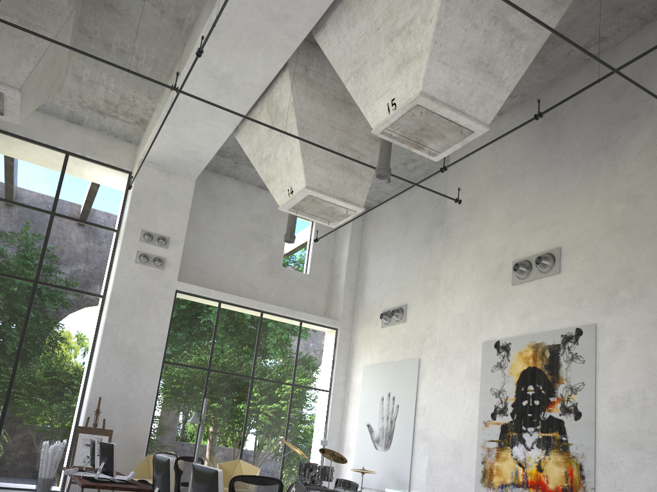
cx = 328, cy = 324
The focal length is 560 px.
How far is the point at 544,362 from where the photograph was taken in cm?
915

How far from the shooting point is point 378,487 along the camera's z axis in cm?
1310

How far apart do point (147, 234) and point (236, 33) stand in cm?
565

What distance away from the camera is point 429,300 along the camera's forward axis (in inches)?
511

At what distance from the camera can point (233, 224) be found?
1531 centimetres

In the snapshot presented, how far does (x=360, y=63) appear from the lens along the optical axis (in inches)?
317

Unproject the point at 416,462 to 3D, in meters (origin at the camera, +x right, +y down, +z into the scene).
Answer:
(1.90, 2.98, 12.16)

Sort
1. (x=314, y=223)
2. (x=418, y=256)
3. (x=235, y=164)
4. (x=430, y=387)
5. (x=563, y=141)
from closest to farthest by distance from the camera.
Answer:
(x=563, y=141) → (x=430, y=387) → (x=418, y=256) → (x=235, y=164) → (x=314, y=223)

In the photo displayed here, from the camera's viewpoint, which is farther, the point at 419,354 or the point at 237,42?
the point at 419,354

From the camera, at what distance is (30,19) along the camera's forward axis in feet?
26.1

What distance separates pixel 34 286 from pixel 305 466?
7289 mm

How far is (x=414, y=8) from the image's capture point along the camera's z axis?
696 cm

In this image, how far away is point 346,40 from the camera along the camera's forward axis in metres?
8.28

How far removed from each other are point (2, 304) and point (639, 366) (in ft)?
88.6

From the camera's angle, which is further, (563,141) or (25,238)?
(25,238)

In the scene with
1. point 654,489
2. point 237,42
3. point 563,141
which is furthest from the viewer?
point 563,141

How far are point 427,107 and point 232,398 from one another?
82.5ft

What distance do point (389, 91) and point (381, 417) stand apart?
813 cm

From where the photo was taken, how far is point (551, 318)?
364 inches

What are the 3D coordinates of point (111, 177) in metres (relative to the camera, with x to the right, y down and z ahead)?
(-11.00, -7.45, 28.63)

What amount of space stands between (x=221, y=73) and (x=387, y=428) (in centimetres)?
833

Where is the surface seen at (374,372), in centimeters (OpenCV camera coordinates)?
(116, 123, 1431)

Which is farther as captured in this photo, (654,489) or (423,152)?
(423,152)
